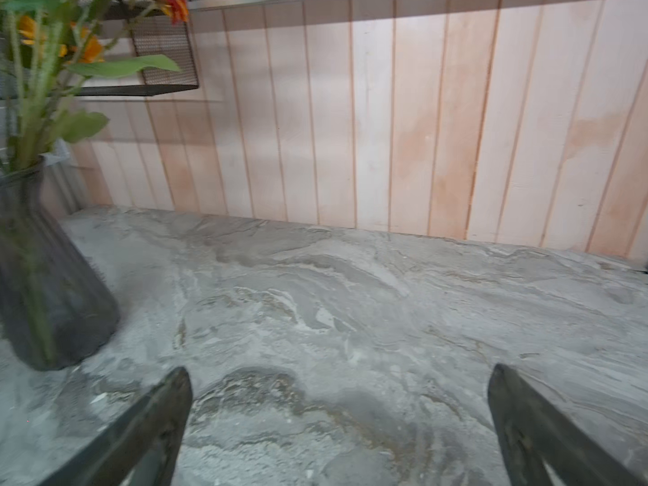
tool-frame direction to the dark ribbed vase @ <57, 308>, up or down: Down.
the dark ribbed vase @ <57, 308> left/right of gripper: Left.
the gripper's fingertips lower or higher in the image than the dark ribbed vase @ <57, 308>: Lower.
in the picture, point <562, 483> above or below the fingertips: Below.
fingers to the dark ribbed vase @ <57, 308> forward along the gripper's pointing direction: 19.1 cm.
